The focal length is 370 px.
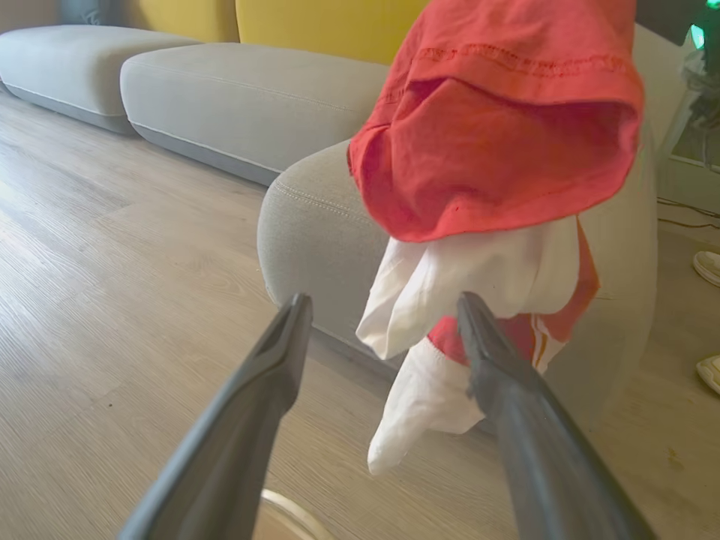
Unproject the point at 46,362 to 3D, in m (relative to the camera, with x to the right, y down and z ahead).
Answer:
(-0.580, 0.172, 0.718)

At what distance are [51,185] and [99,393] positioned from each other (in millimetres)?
966

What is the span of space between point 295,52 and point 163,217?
2.530ft

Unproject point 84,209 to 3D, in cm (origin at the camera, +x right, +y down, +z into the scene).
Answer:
(-82.6, -18.2, 115.3)

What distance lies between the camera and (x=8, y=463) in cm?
57.3

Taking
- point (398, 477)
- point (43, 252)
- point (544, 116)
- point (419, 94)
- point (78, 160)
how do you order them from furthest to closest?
point (78, 160), point (43, 252), point (398, 477), point (419, 94), point (544, 116)

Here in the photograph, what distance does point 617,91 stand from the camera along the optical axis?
9.7 centimetres

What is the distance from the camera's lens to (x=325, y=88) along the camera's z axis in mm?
1002

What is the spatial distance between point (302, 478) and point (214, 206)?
2.903ft

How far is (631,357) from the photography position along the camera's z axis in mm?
405

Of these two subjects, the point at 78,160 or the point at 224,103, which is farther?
the point at 78,160

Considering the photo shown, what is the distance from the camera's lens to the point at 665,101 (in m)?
1.223

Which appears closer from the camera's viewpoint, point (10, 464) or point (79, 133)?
point (10, 464)

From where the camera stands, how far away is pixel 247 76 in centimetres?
110.9

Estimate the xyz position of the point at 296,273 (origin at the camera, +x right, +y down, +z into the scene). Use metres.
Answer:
(-0.100, 0.005, 0.591)

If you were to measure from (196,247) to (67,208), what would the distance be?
1.577 feet

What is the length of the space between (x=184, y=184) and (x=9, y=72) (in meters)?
1.521

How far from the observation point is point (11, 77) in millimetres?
1911

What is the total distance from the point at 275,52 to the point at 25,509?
1430 millimetres

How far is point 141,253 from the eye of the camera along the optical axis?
3.234ft

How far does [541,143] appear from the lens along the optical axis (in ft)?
0.393

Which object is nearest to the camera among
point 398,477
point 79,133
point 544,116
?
point 544,116

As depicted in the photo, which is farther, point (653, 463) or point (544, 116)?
point (653, 463)
